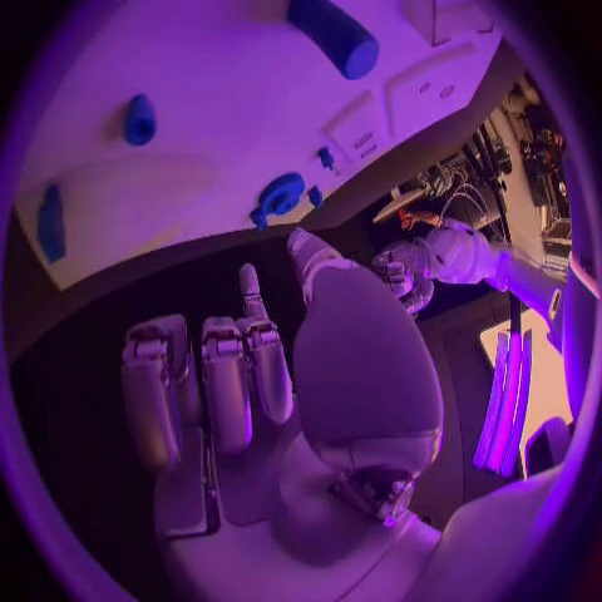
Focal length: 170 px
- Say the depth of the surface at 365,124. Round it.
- 13 centimetres
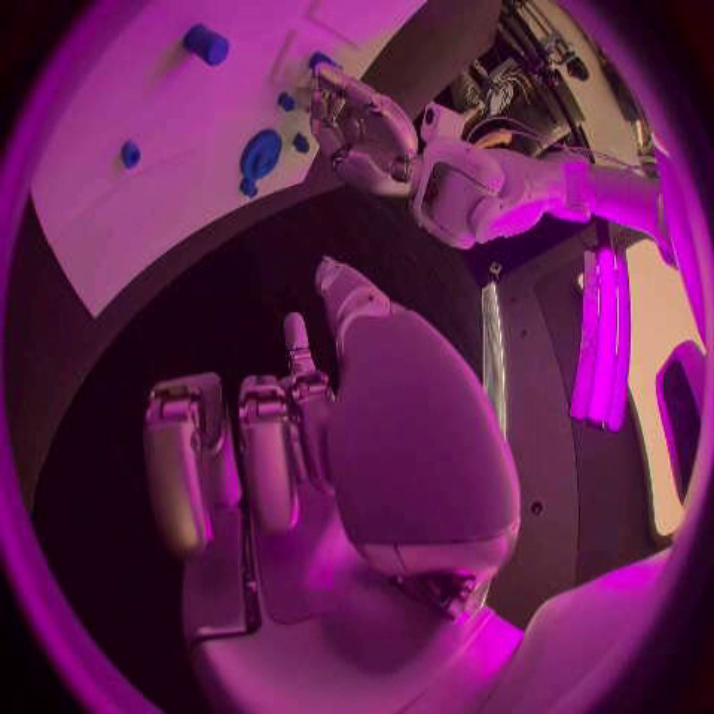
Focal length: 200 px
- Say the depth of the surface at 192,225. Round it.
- 19 centimetres
